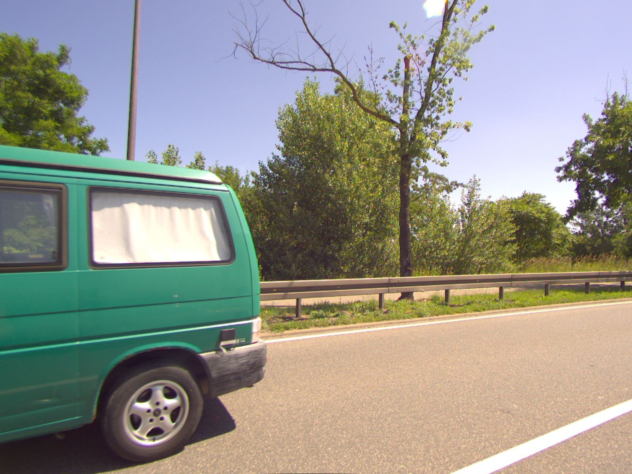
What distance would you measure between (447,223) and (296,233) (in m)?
15.5

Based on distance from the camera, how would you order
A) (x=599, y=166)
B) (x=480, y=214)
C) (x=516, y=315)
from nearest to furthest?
(x=516, y=315)
(x=599, y=166)
(x=480, y=214)

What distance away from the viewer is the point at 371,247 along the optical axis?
47.9ft

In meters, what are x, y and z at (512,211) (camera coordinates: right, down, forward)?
(12.93, -1.62, 25.65)

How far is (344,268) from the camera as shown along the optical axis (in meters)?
13.8

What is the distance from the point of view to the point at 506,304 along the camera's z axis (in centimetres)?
915

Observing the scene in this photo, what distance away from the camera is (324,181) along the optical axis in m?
12.7

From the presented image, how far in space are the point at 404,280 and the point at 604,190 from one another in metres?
14.2

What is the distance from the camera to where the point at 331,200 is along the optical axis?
14.1m

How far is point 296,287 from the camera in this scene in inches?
125

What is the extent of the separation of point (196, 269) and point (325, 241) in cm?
1212

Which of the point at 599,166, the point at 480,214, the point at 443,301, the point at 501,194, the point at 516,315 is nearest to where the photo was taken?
the point at 516,315

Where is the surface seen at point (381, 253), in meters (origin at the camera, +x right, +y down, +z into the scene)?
(2.49, 0.61, 14.75)

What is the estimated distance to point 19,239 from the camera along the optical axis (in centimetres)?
220

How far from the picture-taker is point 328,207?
44.2ft

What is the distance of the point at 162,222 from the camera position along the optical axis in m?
2.69

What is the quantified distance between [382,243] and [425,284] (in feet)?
20.9

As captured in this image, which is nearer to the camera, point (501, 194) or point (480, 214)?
point (480, 214)

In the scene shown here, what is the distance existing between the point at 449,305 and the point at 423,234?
8.72 meters

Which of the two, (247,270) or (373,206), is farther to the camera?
(373,206)

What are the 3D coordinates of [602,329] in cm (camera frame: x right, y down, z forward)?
(511, 159, 696)

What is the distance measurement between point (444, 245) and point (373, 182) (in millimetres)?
4540

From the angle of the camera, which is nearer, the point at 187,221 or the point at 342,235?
the point at 187,221
